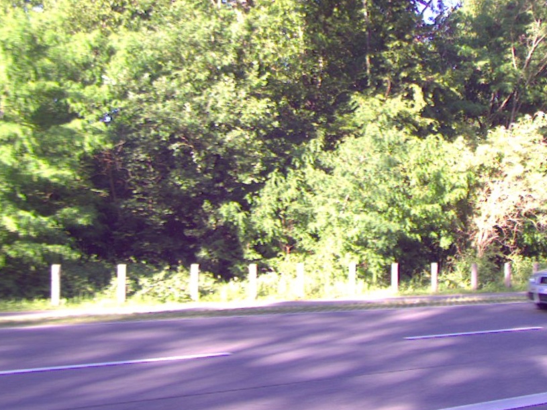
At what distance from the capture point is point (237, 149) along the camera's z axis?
21.2m

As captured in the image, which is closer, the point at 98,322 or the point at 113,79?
the point at 98,322

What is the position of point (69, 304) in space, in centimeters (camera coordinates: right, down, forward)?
(-411, 193, 1304)

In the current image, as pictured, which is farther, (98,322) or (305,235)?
(305,235)

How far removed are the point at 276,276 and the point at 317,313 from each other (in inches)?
283

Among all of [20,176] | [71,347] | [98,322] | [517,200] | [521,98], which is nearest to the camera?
[71,347]

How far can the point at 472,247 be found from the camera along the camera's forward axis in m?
24.4

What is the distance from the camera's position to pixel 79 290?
15.0 metres

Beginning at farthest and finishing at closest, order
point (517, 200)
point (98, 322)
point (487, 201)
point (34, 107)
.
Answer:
point (517, 200) > point (487, 201) > point (34, 107) > point (98, 322)

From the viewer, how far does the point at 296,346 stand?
810 centimetres

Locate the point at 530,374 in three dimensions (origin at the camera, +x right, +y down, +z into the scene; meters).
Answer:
(2.68, 1.71, 7.01)

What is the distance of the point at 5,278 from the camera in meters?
14.3

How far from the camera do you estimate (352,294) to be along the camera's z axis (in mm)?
16453

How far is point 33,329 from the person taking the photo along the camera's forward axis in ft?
29.0

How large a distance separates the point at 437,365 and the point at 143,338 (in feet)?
12.0

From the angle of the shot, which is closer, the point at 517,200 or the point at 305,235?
the point at 305,235

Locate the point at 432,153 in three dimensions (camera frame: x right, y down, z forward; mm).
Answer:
(5338, -1664, 22760)

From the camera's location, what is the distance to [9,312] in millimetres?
11228

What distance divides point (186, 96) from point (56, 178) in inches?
219

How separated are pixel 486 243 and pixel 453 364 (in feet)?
65.3

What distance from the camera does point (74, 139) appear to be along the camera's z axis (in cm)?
1691

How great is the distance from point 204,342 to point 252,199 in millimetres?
13674

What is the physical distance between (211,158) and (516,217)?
1318 cm
